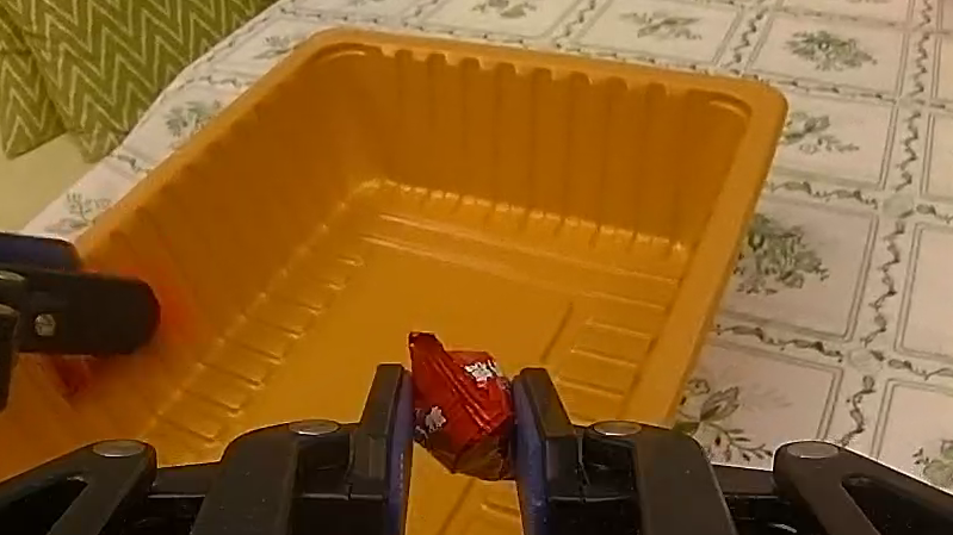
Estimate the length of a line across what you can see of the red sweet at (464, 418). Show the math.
Real size ≈ 2.0 cm
Endpoints: (458, 350), (469, 476)
Size in pixels = √((469 - 458)² + (476 - 350)²) = 126 px
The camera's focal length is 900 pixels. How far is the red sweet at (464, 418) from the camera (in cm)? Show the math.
Depth = focal length · real size / size in pixels = 900 · 2.0 / 126 = 14.3 cm
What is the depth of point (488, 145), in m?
0.381
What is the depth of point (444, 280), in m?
0.355
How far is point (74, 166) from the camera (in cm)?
112.2
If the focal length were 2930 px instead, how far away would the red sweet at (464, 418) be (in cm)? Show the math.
Depth = focal length · real size / size in pixels = 2930 · 2.0 / 126 = 46.5 cm
